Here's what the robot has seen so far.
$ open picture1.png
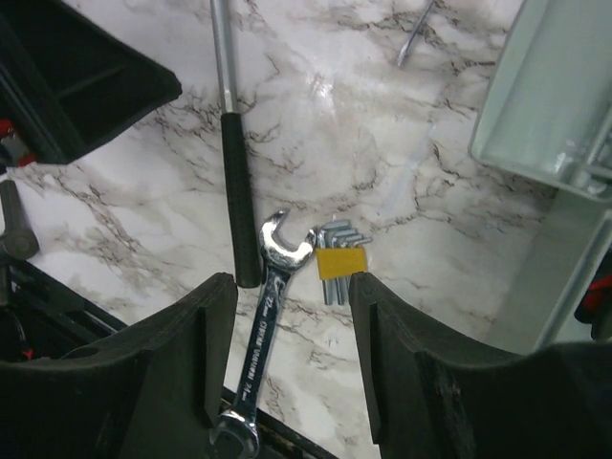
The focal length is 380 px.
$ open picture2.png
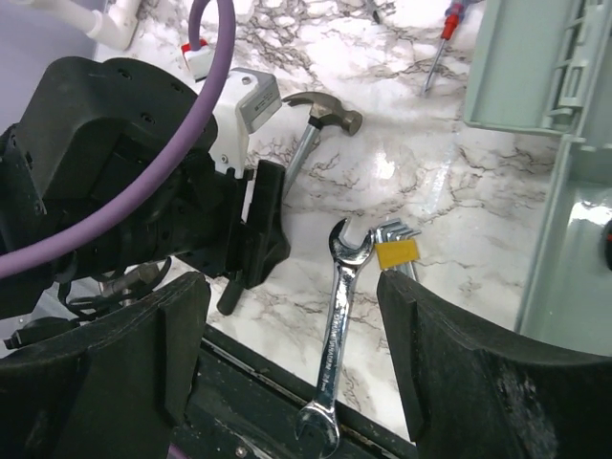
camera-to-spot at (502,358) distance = 0.063 metres.
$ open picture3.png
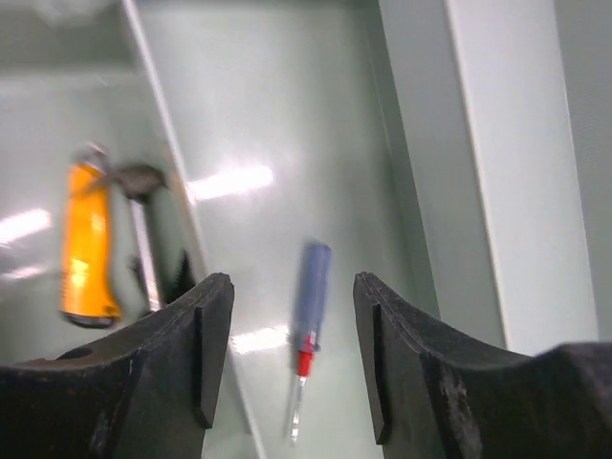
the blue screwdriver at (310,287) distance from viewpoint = 0.248 metres.
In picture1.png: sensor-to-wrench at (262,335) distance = 0.292 metres.
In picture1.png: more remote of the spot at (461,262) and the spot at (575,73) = The spot at (461,262).
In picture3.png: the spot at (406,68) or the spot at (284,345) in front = The spot at (406,68).
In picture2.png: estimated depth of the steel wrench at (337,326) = 0.342 metres.
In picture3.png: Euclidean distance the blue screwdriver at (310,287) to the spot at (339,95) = 0.133 metres.
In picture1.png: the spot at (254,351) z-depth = 0.297 metres.
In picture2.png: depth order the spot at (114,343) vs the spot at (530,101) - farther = The spot at (530,101).
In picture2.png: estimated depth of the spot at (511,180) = 0.284 metres.
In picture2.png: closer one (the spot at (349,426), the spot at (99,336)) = The spot at (99,336).
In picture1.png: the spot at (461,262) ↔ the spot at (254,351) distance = 0.169 metres.
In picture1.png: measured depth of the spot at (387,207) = 0.255 metres.
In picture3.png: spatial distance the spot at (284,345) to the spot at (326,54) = 0.195 metres.
